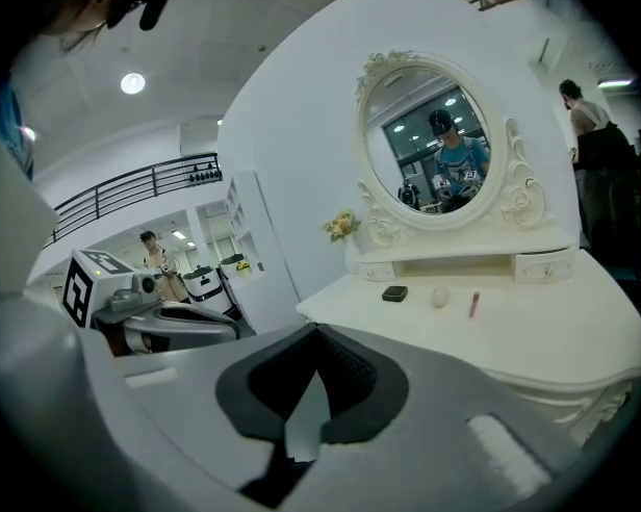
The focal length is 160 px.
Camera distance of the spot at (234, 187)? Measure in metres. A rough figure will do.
1.5
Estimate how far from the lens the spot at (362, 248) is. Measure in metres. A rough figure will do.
0.8
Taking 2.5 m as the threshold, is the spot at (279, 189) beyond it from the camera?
no
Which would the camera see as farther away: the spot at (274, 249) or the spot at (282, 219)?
spot at (274, 249)
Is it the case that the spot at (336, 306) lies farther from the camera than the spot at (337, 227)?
no
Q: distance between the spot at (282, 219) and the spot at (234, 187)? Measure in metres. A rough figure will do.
0.7
